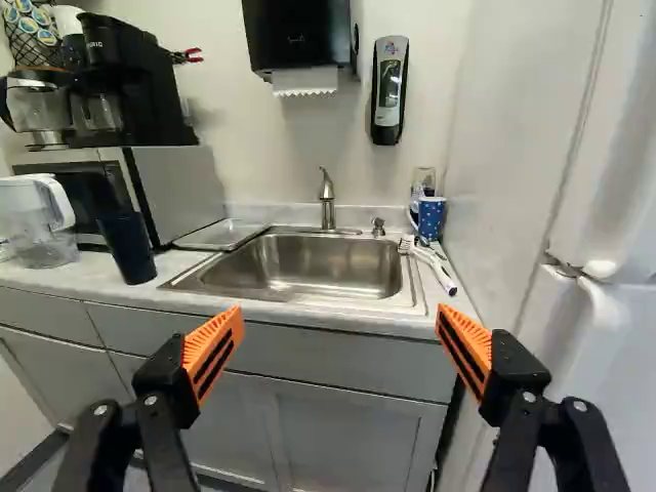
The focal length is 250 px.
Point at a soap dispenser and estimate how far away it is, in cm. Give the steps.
Pixel: (388, 86)
Edge pixels: (371, 89), (405, 91)
Span in pixels = √((405 − 371)² + (91 − 89)²) = 34 px
True span ≈ 10.5 cm
Depth = focal length × true span / span in pixels = 250 × 10.5 / 34 = 77.2 cm
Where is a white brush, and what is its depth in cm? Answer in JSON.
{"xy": [437, 269], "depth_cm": 60.6}
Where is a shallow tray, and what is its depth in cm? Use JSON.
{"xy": [222, 235], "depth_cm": 96.8}
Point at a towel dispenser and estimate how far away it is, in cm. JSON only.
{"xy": [298, 36], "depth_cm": 64.1}
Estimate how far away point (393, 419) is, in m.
0.562
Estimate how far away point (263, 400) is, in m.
0.620
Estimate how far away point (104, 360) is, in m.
0.691
